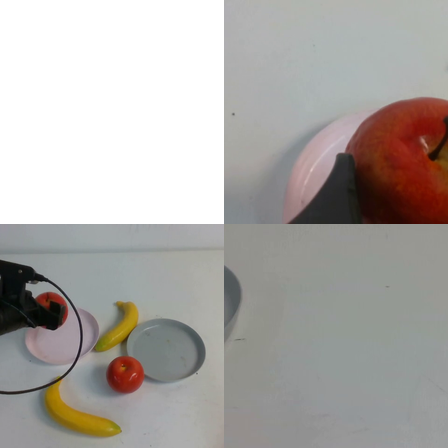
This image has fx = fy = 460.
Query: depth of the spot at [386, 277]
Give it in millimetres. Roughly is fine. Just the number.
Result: 438
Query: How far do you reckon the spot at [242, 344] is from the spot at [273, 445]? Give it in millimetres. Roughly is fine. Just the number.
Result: 104
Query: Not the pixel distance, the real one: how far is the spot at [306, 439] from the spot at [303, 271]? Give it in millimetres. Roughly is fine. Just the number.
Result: 204
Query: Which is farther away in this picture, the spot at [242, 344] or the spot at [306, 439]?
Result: spot at [242, 344]
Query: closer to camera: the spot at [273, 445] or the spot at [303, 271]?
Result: spot at [273, 445]
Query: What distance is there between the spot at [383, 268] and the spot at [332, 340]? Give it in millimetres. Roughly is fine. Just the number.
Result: 120
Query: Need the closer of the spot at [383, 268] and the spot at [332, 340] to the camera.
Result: spot at [332, 340]
